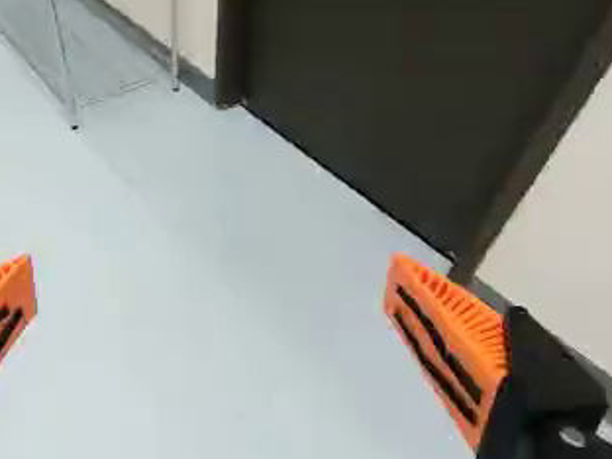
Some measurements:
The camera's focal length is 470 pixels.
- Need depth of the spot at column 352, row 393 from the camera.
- 96.8 cm.
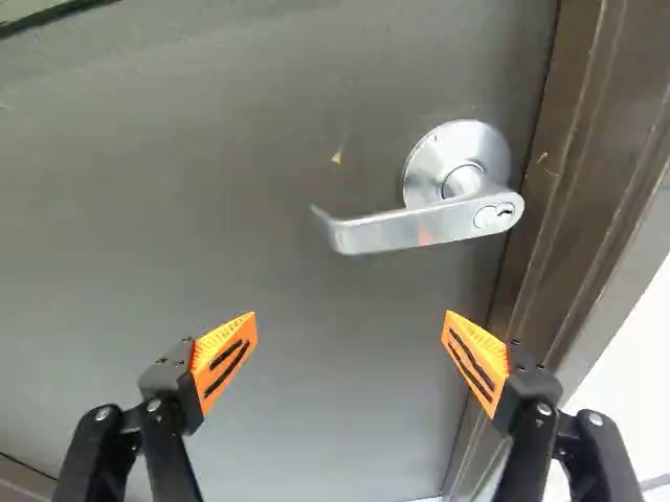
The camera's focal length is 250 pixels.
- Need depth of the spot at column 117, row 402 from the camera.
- 32.9 cm.
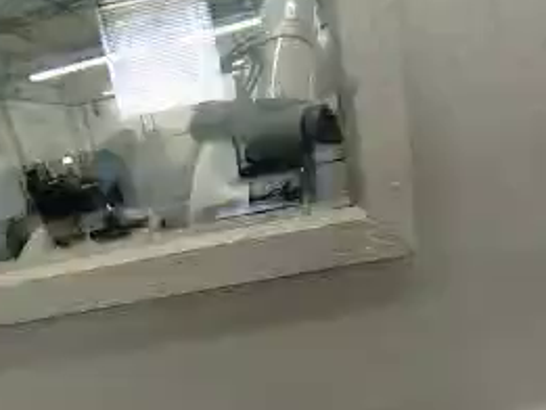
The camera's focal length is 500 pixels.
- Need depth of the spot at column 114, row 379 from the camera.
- 20.8 cm.
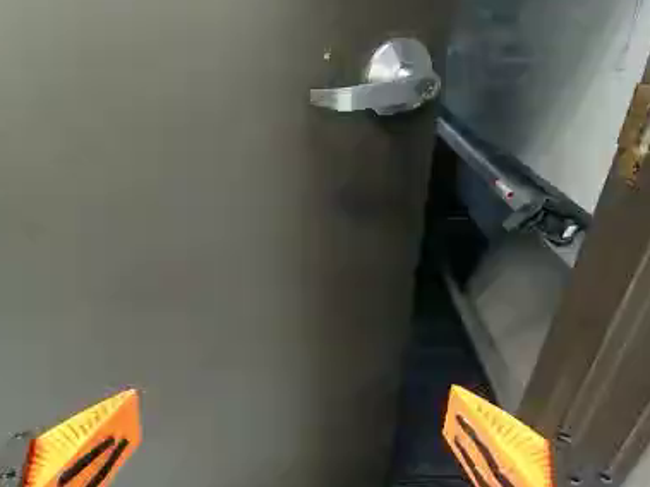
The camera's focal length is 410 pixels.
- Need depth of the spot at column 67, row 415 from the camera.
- 52.4 cm.
